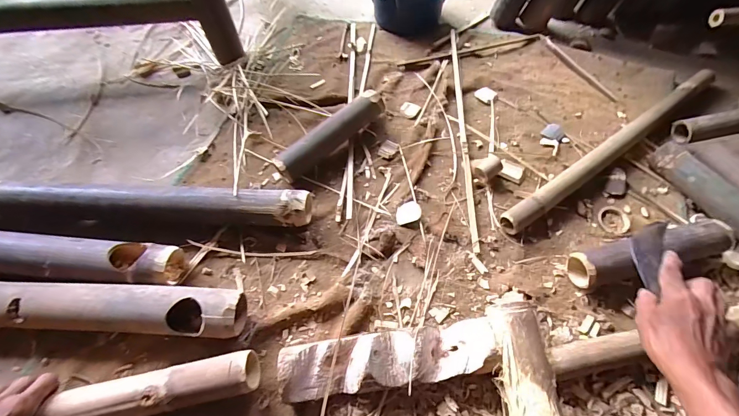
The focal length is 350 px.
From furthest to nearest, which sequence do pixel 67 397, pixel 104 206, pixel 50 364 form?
1. pixel 104 206
2. pixel 50 364
3. pixel 67 397

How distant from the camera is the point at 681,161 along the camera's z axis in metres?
0.619

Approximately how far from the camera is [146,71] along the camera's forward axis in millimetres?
841

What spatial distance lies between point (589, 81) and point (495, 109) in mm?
239

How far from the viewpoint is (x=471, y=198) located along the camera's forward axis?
0.646 metres

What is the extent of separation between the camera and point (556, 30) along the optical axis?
910 mm

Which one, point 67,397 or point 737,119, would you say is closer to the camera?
point 67,397

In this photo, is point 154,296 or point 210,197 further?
point 210,197

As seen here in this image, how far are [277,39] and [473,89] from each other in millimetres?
520

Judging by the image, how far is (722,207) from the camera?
1.932 feet

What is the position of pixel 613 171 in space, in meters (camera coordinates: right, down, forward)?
(0.461, -0.069, 0.656)

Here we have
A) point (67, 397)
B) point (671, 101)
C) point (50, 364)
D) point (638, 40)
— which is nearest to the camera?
point (67, 397)

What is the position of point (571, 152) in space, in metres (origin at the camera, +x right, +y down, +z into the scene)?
(0.410, -0.111, 0.703)

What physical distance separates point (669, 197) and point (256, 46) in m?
0.966

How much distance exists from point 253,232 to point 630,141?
732 millimetres

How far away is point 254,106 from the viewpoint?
76.0 centimetres

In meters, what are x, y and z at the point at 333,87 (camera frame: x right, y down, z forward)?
(-0.082, -0.278, 0.801)

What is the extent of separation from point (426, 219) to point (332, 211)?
175 mm

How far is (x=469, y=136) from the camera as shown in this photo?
730mm

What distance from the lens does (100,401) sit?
439 millimetres

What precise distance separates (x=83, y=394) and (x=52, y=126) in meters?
0.634

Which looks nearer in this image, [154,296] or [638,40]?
[154,296]

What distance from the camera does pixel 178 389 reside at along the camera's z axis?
437mm
